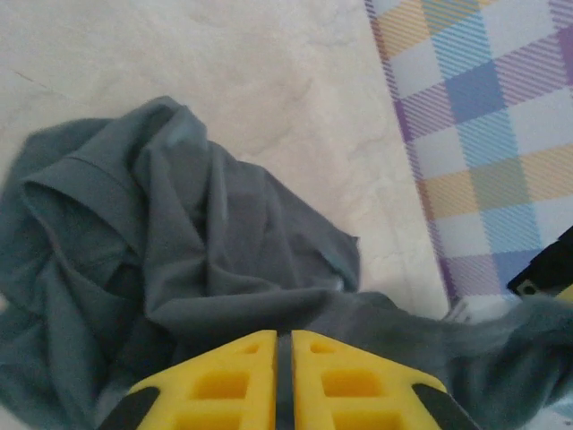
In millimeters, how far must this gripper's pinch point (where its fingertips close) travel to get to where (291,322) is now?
100

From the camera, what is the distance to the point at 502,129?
2.049ft

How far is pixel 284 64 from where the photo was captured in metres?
0.46

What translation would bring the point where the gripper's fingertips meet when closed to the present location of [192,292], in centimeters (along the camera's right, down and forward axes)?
(-6.4, 1.9, 15.9)

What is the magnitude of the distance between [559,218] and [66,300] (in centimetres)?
72.6

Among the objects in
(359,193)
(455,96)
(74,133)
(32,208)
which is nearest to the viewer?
(32,208)

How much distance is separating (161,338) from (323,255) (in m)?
0.20

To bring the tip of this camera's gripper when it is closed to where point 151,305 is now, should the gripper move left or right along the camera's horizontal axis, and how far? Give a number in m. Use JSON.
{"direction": "left", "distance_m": 0.086}

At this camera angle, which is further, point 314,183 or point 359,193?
point 359,193

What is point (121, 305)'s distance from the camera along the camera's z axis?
9.38 inches

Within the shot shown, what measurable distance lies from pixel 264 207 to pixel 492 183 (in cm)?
52.3

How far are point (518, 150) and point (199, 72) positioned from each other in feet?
1.86

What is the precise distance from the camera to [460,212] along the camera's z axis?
706 mm

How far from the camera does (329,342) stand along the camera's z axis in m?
0.08

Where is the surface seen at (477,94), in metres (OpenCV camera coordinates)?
(0.359, -0.222, 0.637)

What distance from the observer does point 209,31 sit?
1.243 ft

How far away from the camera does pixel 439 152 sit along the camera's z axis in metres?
0.71

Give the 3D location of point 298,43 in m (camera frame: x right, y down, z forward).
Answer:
(0.024, -0.241, 0.489)

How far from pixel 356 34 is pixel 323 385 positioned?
25.99 inches

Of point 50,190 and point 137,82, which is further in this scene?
point 137,82

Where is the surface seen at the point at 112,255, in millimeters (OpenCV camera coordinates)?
(-119, 28, 247)

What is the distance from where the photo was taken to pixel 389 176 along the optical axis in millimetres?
605

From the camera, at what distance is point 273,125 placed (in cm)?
42.3

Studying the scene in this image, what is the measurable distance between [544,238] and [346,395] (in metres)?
0.72

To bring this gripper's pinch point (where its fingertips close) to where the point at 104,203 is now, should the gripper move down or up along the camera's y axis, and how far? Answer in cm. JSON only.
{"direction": "up", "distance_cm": 4.3}

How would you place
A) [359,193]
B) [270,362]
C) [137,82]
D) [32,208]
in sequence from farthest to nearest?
[359,193], [137,82], [32,208], [270,362]

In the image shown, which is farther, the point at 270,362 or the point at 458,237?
the point at 458,237
